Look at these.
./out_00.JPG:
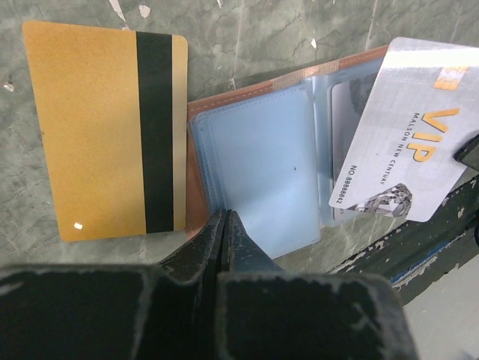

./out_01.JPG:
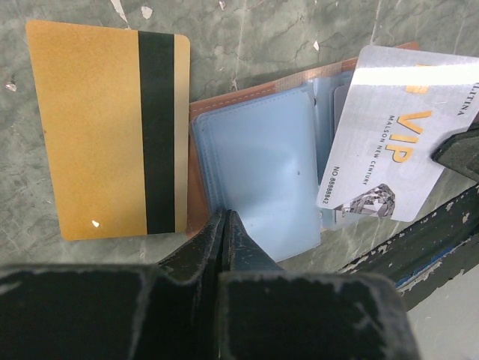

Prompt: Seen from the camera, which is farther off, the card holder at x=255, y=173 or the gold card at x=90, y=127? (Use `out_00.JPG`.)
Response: The card holder.

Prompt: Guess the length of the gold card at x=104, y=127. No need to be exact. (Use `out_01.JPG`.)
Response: 85 mm.

